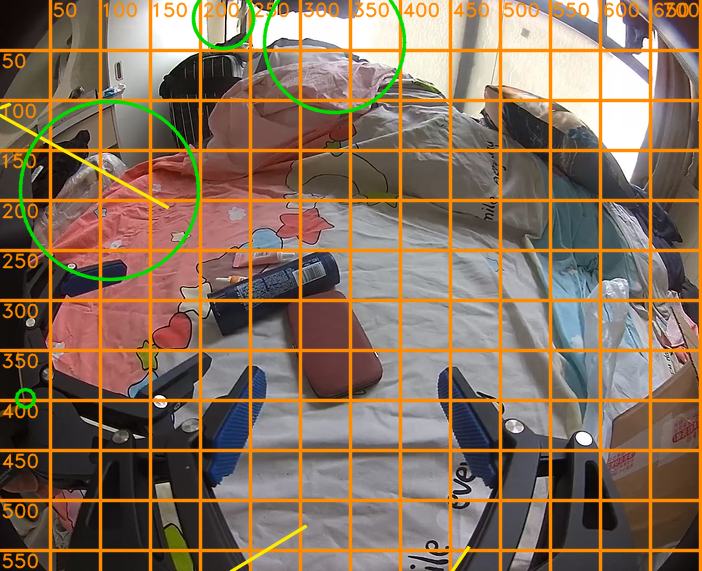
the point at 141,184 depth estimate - 42.3 centimeters
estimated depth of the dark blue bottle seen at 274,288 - 24.8 centimeters
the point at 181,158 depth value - 49.0 centimeters
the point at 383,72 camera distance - 41.2 centimeters
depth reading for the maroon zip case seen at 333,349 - 22.6 centimeters
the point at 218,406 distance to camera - 8.2 centimeters
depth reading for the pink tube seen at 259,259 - 30.3 centimeters
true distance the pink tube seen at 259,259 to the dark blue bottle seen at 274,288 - 7.6 centimeters
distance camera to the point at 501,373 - 23.1 centimeters
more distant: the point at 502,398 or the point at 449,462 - the point at 502,398
